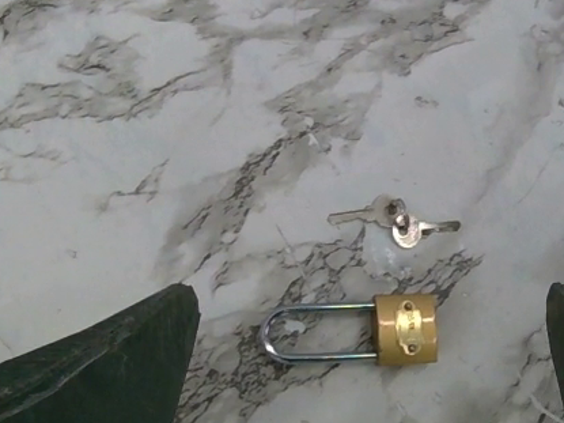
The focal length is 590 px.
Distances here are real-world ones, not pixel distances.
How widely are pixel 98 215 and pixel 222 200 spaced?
0.050 meters

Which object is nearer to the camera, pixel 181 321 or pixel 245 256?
pixel 181 321

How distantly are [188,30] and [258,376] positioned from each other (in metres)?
0.162

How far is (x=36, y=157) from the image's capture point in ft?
0.878

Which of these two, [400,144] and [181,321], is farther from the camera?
[400,144]

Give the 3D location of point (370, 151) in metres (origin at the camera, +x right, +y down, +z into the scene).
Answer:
(0.042, -0.028, 0.279)

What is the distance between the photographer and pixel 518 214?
0.901ft

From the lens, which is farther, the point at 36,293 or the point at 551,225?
the point at 551,225

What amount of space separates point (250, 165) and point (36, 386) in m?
0.188

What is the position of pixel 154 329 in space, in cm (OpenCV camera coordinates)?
(-2.5, 2.4, 12.8)

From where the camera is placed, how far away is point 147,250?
258 mm

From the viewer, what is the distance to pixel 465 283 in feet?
0.860

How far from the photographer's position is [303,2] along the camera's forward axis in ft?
0.990

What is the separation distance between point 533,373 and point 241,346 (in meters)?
0.131

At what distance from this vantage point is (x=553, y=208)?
10.89 inches

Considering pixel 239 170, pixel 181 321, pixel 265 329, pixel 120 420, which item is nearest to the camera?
pixel 120 420

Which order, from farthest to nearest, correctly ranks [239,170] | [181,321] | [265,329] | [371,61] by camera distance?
[371,61] → [239,170] → [265,329] → [181,321]

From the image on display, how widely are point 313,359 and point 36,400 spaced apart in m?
0.163

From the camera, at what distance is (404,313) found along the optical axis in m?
0.243

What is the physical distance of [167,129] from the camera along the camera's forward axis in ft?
0.904

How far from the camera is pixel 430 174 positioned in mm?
278

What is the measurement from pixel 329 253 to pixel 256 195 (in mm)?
42

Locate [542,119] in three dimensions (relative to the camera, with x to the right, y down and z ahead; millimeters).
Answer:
(137, -49, 292)
